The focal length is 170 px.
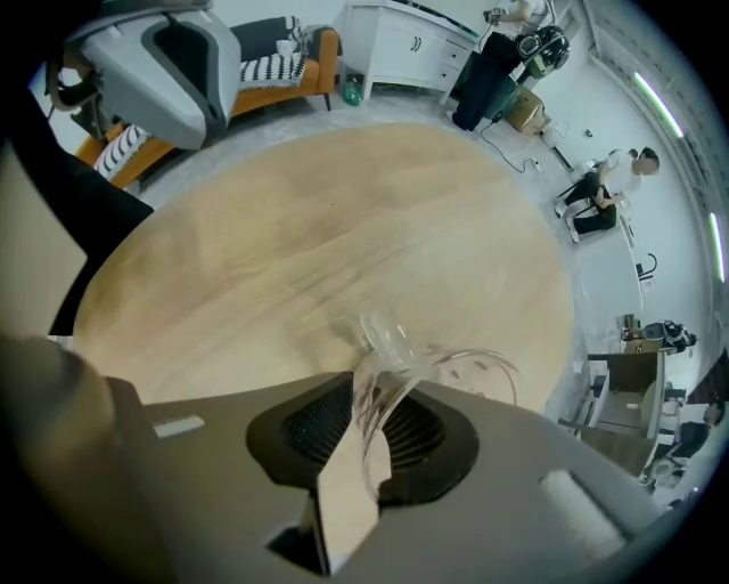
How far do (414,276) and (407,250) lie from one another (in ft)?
0.09

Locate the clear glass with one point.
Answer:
(399, 349)

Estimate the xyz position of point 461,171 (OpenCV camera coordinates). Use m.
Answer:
(0.143, -0.174, 0.208)

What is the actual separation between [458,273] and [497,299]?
6.0 cm

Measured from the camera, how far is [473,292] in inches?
6.44

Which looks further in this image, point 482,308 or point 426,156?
point 426,156

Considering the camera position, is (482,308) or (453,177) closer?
(482,308)

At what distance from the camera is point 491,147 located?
42.81 inches

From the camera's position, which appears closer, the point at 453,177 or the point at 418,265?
the point at 418,265

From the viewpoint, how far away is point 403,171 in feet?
0.61

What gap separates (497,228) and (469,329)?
0.15 metres

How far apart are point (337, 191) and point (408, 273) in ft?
0.37

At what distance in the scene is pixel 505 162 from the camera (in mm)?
1070

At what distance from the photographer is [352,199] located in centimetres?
16.7

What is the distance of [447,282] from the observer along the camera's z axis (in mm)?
161

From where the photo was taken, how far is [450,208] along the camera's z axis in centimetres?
18.5

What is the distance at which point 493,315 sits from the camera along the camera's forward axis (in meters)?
0.16

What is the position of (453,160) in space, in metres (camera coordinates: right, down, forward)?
(0.136, -0.198, 0.212)
